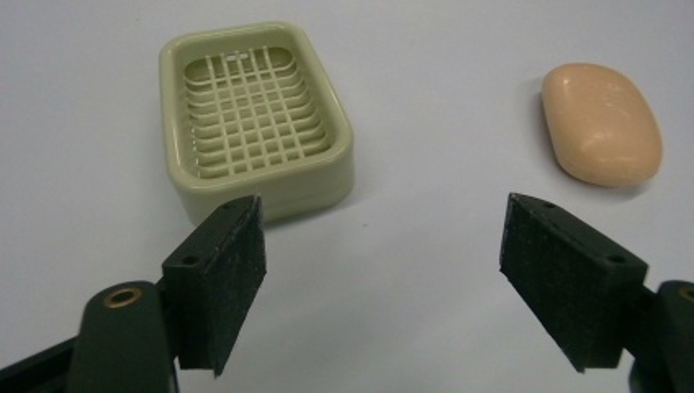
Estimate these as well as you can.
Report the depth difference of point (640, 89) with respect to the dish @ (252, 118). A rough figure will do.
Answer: My estimate is 5 centimetres.
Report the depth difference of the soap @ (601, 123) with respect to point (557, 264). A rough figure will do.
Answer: My estimate is 11 centimetres.
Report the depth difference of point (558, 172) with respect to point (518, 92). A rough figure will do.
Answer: My estimate is -4 centimetres.
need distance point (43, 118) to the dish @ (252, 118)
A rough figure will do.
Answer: Looks like 13 centimetres.
